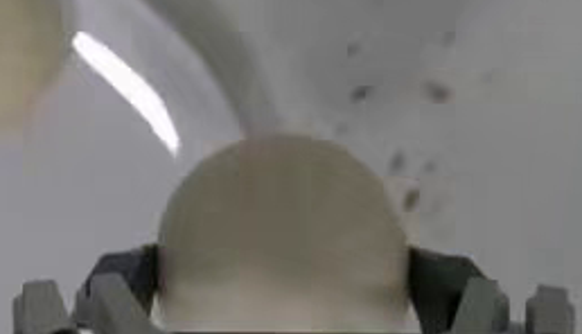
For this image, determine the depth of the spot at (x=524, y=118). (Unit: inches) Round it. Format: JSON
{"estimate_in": 16}

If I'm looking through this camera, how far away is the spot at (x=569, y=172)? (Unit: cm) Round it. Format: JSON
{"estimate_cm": 41}

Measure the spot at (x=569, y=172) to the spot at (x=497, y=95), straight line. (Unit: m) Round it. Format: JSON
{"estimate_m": 0.06}

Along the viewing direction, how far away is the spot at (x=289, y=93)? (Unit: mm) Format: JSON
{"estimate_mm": 363}

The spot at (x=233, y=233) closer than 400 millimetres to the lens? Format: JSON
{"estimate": true}

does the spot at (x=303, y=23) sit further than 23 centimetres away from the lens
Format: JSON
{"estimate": true}

